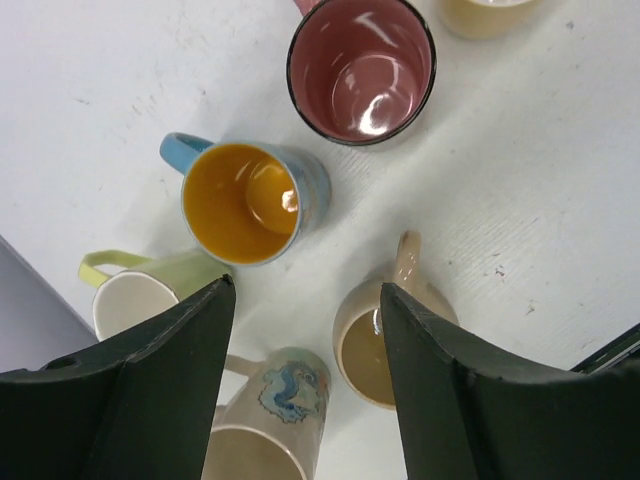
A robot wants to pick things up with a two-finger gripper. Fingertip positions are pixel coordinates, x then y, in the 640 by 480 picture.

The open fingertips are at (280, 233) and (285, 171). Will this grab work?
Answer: No

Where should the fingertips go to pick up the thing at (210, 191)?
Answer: [[280, 264], [285, 137]]

